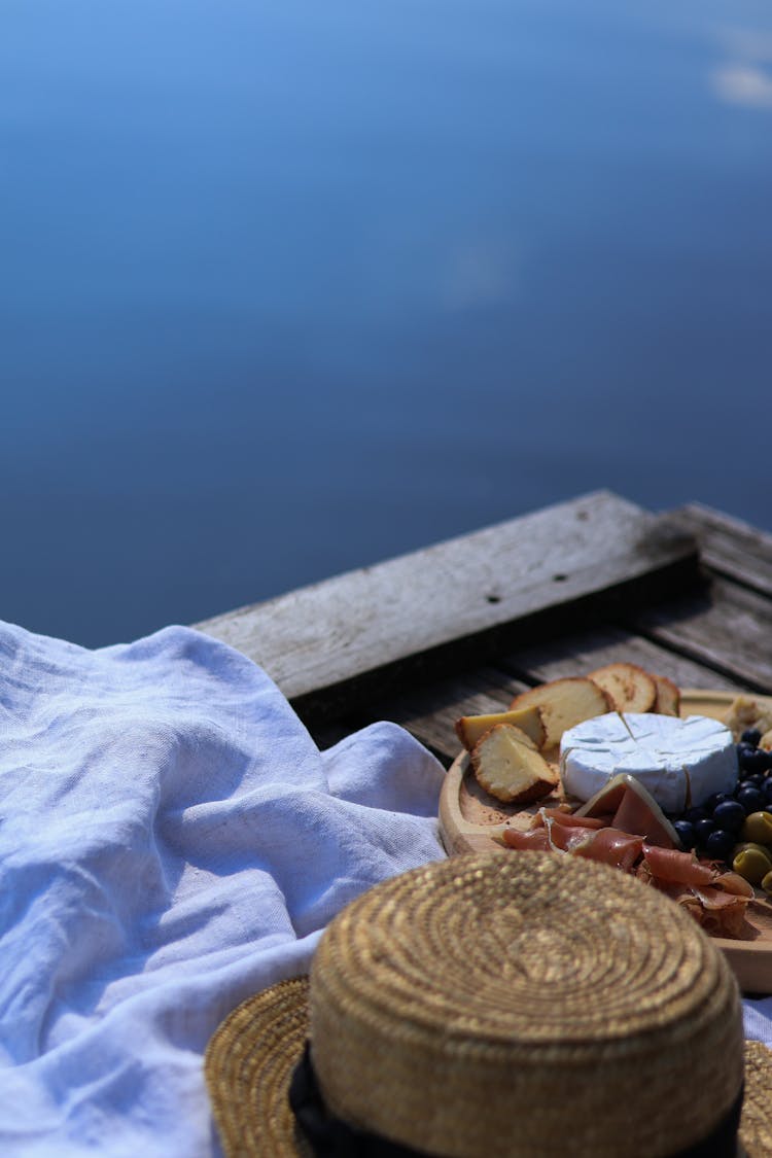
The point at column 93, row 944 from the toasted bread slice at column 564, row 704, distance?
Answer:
0.4 m.
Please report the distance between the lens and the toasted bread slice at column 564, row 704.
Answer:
1.5 m.
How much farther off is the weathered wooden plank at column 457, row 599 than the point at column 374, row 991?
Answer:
0.7 m.
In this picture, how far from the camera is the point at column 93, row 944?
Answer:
1.2 m.
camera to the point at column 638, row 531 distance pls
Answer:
1.8 m.
